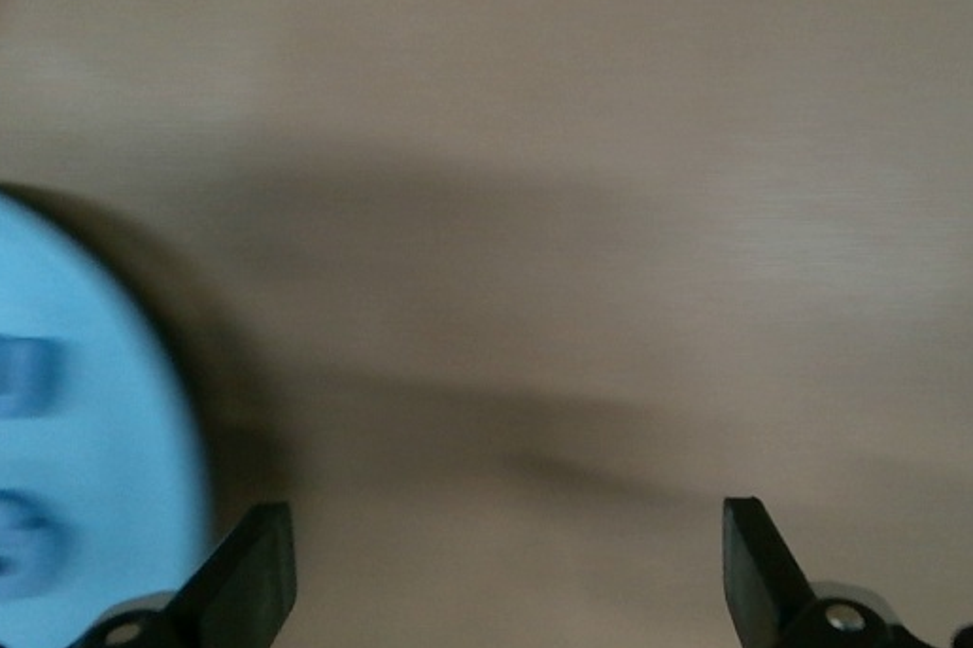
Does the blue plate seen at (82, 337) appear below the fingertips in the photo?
No.

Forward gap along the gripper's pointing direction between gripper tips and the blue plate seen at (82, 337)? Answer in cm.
I'd say 5.4 centimetres.

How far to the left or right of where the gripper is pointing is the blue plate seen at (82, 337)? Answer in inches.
Roughly 5.1 inches left for the blue plate seen at (82, 337).

